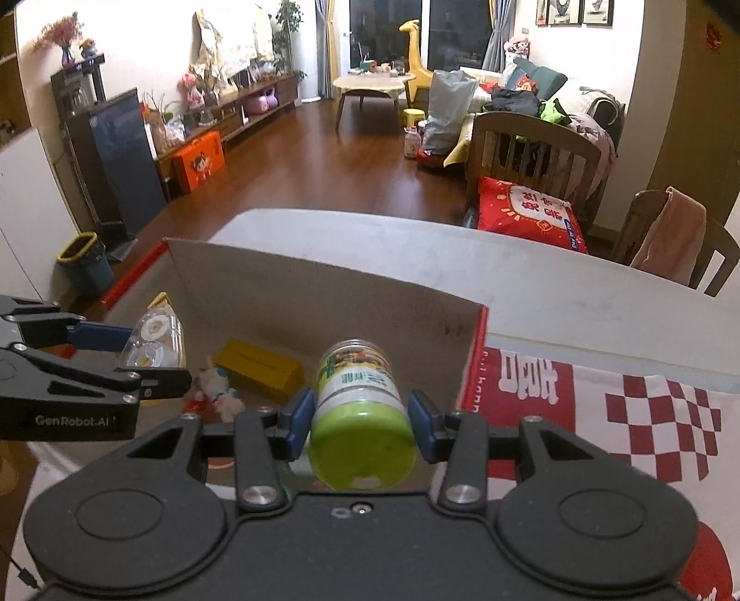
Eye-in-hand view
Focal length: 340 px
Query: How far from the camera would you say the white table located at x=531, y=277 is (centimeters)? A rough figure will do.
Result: 40 cm
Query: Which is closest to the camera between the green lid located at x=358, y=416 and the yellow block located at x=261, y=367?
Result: the green lid
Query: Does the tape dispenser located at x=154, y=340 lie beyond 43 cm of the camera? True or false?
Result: false
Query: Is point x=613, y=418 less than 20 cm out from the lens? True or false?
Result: false
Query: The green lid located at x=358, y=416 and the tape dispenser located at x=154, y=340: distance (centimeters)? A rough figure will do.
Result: 16 cm
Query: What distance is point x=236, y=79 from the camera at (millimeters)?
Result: 2675 mm
